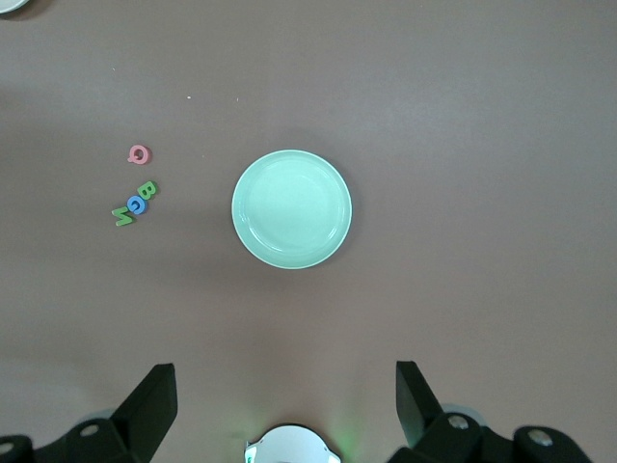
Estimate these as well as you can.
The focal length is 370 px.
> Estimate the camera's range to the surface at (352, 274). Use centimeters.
From the viewpoint of this photo, the surface at (352, 274) is 65.5 centimeters away.
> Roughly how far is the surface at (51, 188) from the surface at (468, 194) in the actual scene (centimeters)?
The surface at (51, 188) and the surface at (468, 194) sit about 72.7 centimeters from each other.
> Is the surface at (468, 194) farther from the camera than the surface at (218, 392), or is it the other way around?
Between the surface at (468, 194) and the surface at (218, 392), the object deeper in the scene is the surface at (218, 392).
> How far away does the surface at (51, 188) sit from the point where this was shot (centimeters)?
From the lens, the surface at (51, 188) is about 66.3 centimeters away.
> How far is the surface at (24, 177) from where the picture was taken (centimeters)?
The depth of the surface at (24, 177) is 66.2 centimeters.
